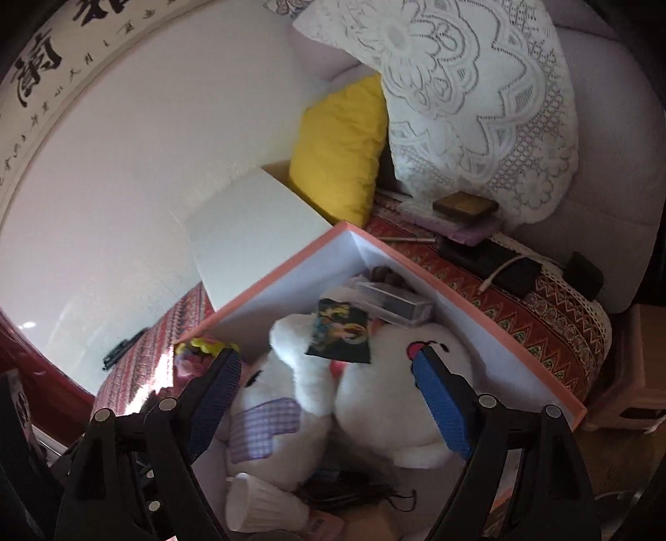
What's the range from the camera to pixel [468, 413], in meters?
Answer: 0.064 meters
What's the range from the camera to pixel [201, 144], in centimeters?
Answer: 65.1 centimeters
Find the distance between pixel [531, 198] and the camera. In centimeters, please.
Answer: 27.4 centimeters
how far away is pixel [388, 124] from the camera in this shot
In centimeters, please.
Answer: 48.0 centimeters
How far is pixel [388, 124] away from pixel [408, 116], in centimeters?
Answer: 6.7 centimeters
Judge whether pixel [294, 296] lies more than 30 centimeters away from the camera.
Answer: yes
